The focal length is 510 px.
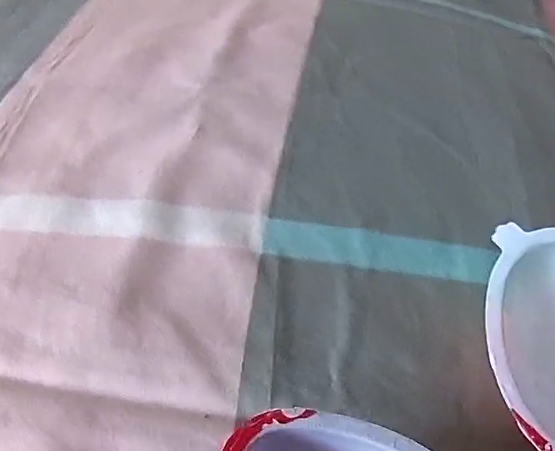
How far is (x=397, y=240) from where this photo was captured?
170 millimetres

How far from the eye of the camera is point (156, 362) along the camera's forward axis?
137mm

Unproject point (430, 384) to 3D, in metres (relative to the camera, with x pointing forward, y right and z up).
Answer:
(0.137, 0.044, -0.045)

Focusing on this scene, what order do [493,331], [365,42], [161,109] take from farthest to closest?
[365,42], [161,109], [493,331]

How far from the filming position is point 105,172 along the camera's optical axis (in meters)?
0.18

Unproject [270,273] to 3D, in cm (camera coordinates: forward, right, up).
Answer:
(15.8, -0.2, -1.5)

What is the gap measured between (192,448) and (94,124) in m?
0.14

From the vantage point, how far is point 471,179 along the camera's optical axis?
19.3 centimetres

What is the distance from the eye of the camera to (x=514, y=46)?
276mm

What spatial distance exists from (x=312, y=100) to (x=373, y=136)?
3.2 centimetres

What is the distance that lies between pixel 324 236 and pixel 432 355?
0.05 meters

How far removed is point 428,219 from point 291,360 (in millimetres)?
74

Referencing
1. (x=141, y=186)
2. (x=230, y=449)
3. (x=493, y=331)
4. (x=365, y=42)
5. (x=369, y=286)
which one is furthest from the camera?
(x=365, y=42)

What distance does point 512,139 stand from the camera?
214mm

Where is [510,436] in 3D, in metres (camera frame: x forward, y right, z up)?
(0.127, 0.066, -0.059)

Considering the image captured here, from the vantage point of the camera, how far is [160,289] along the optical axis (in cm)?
15.2

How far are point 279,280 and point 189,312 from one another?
29 mm

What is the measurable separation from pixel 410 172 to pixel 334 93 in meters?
0.05

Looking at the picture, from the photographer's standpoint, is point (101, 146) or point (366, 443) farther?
point (101, 146)

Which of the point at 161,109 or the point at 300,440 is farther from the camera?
the point at 161,109

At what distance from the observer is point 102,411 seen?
127 mm

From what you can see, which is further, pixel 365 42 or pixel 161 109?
pixel 365 42

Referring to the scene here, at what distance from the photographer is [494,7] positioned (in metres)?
0.31
